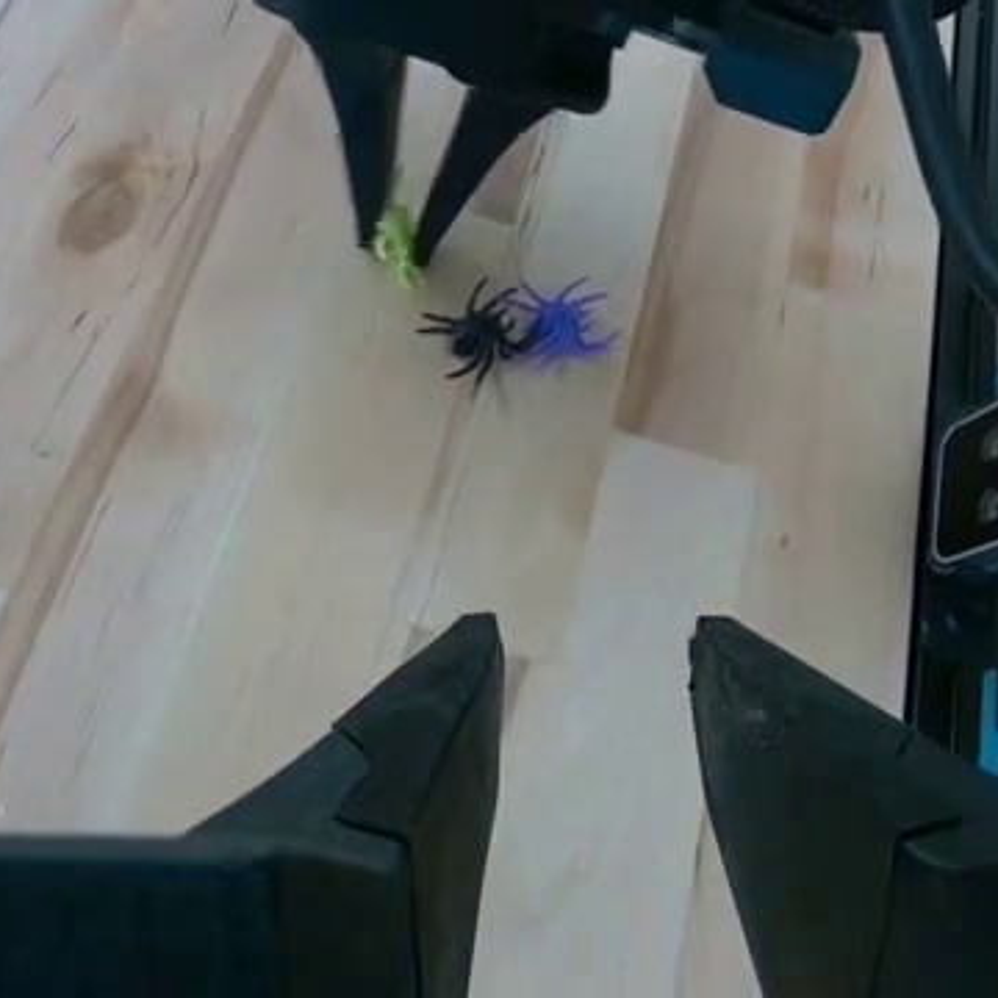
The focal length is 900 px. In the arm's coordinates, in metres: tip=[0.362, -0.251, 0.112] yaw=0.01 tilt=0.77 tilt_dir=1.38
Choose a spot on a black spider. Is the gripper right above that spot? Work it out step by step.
Black spider: at (478, 331)
Going straight down, the gripper lands at: (472, 776)
Error right in the picture ~ -0.002 m
Error up in the picture ~ 0.124 m
Picture right, in the arm's axes = (cos(yaw), sin(yaw)) = (cos(0.01), sin(0.01)) = (1.000, 0.010)
Picture up, in the arm's axes = (-sin(yaw), cos(yaw)) = (-0.010, 1.000)
Move = error right * picture right + error up * picture up = -0.002 * (1.000, 0.010) + 0.124 * (-0.010, 1.000) = (-0.003, 0.124) m
Goal = tip + move = (0.362, -0.251) + (-0.003, 0.124) = (0.359, -0.127) m
Length of the move = sqrt((-0.003)**2 + 0.124**2) = 0.124 m
Lined up (within 0.02 m)? 0.124 >= 0.02, so no
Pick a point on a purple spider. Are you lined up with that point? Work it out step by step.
Purple spider: at (558, 331)
Going straight down, the gripper lands at: (472, 776)
Error right in the picture ~ 0.022 m
Error up in the picture ~ 0.127 m
Picture right, in the arm's axes = (cos(yaw), sin(yaw)) = (cos(0.01), sin(0.01)) = (1.000, 0.010)
Picture up, in the arm's axes = (-sin(yaw), cos(yaw)) = (-0.010, 1.000)
Move = error right * picture right + error up * picture up = 0.022 * (1.000, 0.010) + 0.127 * (-0.010, 1.000) = (0.021, 0.127) m
Goal = tip + move = (0.362, -0.251) + (0.021, 0.127) = (0.383, -0.124) m
Length of the move = sqrt(0.021**2 + 0.127**2) = 0.129 m
Lined up (within 0.02 m)? 0.129 >= 0.02, so no
